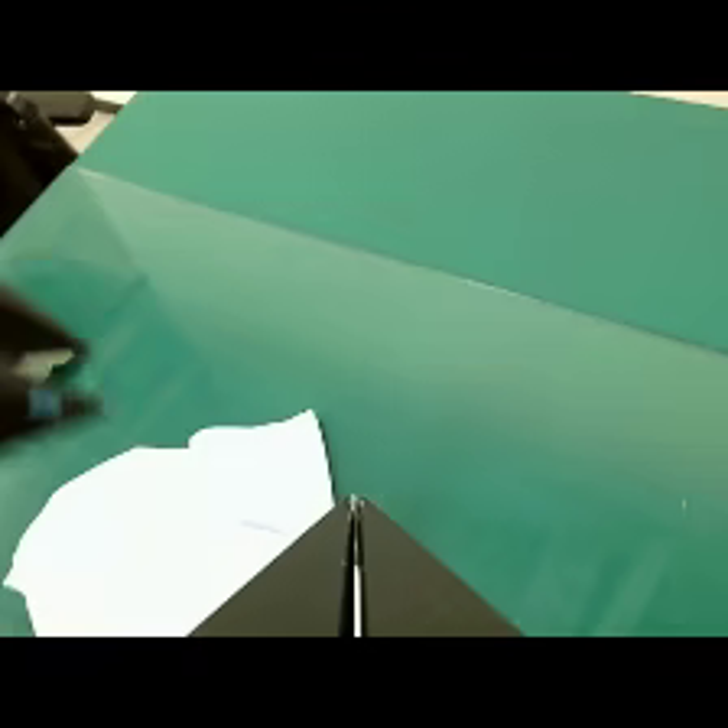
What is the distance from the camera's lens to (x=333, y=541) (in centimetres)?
14.0

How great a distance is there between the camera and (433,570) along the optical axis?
0.12 metres

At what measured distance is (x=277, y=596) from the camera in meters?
0.12

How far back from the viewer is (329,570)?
128 millimetres

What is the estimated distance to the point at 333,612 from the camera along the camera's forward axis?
0.12 meters

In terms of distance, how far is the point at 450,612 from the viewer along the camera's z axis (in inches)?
4.35

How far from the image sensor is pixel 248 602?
0.376 feet

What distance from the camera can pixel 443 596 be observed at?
0.382ft

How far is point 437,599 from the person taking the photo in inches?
4.52
